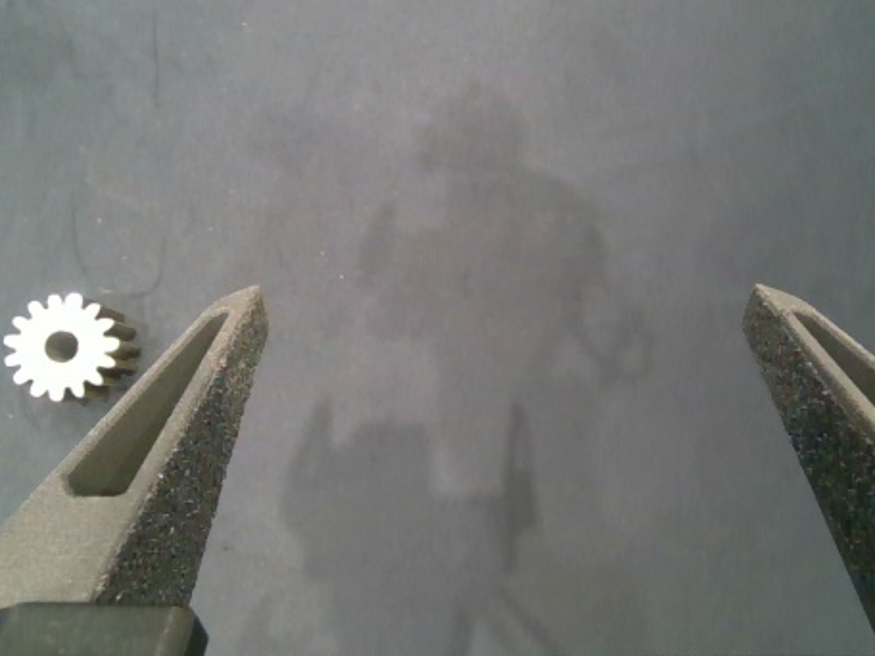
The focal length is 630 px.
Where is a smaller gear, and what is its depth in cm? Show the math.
Location: (75, 353)
Opposite edges: (71, 294), (71, 398)
Size in pixels = 398 − 294 = 104 px
Actual size ≈ 5.0 cm
Depth = focal length × actual size ÷ size in pixels = 630 × 5.0 ÷ 104 = 30.3 cm
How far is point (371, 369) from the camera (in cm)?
33.6
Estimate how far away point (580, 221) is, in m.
0.359
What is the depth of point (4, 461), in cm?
31.0
